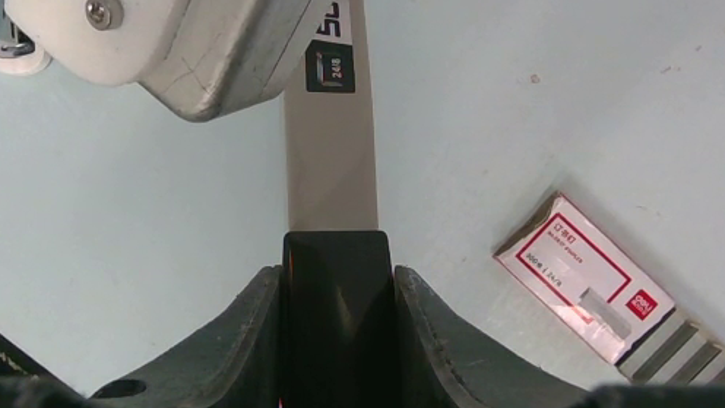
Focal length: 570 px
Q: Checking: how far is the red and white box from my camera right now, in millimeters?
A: 250 mm
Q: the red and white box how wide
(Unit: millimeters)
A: 39 mm
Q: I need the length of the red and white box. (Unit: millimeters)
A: 69 mm
